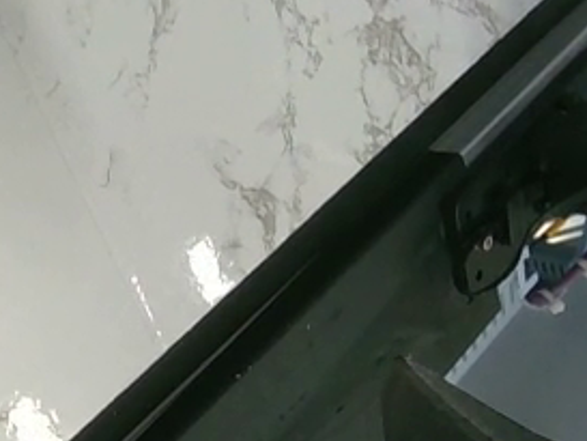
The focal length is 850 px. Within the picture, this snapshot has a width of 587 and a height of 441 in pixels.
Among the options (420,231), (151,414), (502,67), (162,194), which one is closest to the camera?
(162,194)

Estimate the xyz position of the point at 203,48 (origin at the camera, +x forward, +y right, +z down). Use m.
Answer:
(0.309, -0.033, -0.062)

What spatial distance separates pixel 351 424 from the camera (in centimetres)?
42.6

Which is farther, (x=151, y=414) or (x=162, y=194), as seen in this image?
(x=151, y=414)

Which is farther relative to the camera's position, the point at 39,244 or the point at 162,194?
the point at 162,194

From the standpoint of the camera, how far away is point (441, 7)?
0.42 m

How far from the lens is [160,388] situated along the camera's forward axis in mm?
332

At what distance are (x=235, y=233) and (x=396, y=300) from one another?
0.12 metres

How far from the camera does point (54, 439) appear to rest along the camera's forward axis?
0.958ft

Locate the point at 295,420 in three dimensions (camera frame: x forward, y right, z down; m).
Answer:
(0.392, 0.001, 0.093)

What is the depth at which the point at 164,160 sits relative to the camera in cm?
30.6

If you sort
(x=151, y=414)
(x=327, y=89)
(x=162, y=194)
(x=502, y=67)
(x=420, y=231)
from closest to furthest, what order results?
1. (x=162, y=194)
2. (x=151, y=414)
3. (x=327, y=89)
4. (x=420, y=231)
5. (x=502, y=67)

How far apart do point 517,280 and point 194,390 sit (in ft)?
0.83

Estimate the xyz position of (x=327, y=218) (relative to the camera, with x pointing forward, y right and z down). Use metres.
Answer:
(0.394, 0.015, -0.001)

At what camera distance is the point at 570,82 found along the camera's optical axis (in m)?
0.51

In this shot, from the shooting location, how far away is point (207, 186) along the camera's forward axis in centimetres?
32.5

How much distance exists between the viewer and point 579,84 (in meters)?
0.52

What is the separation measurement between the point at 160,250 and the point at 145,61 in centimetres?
7.0

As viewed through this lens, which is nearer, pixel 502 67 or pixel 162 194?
pixel 162 194

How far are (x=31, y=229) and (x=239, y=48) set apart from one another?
0.11 metres

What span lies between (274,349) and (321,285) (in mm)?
39

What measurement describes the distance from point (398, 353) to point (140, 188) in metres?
0.20

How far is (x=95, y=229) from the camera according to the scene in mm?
288
